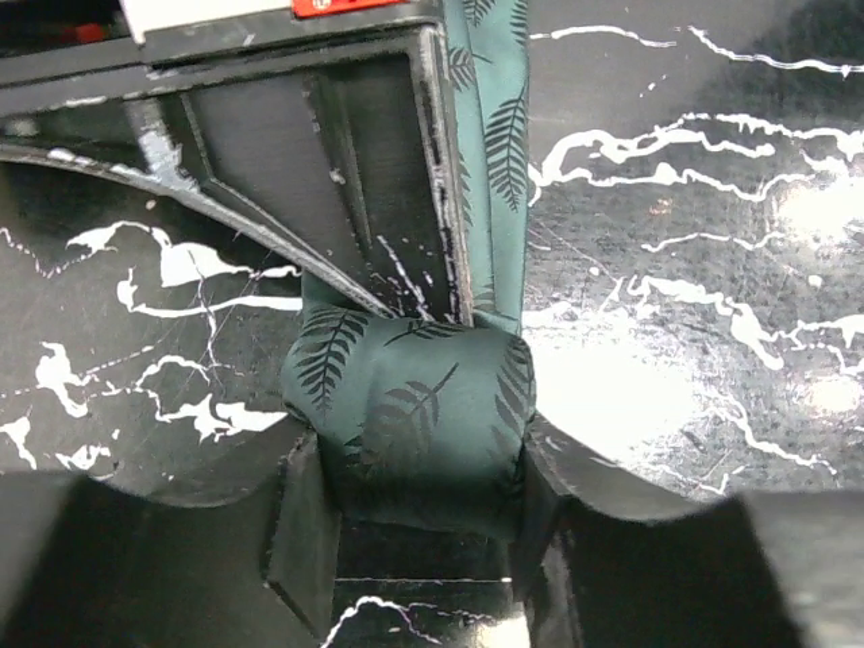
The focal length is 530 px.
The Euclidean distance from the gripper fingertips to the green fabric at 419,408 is 4.2 cm.
